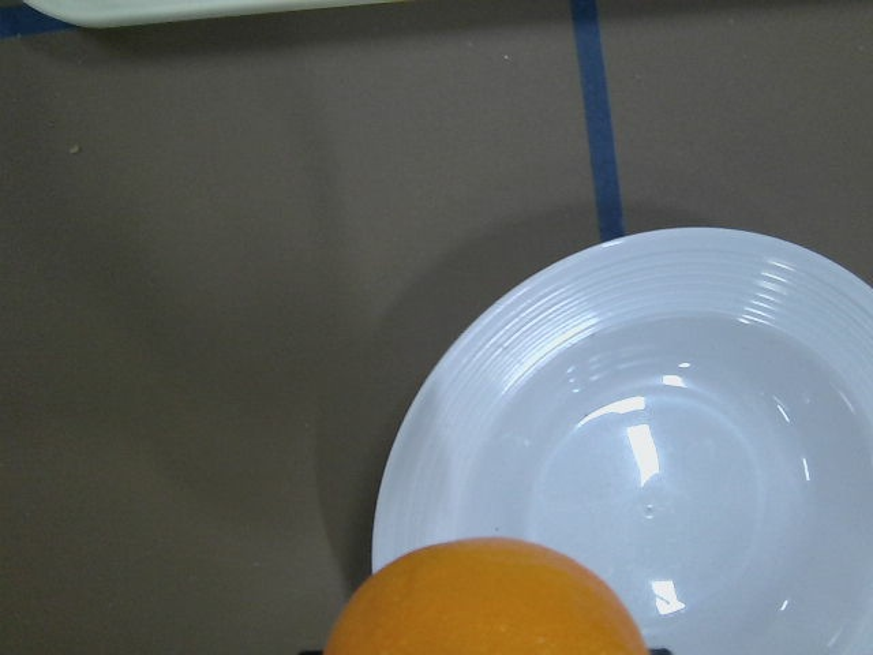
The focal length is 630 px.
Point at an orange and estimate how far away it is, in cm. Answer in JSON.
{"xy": [468, 597], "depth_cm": 14.1}
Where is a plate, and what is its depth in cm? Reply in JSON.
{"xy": [652, 415], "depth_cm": 24.6}
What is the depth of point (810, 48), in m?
0.250
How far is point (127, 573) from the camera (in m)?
0.242
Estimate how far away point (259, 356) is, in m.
0.239
